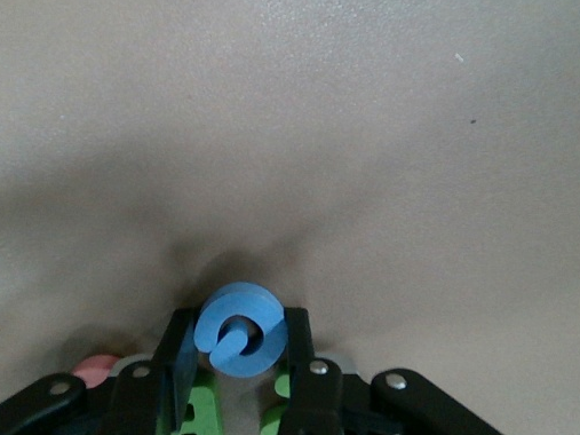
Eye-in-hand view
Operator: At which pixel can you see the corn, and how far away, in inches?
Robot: no corn in this image
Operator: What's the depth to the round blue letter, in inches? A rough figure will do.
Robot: 6
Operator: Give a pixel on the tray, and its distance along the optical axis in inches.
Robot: can't see any tray
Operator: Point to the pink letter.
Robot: (97, 365)
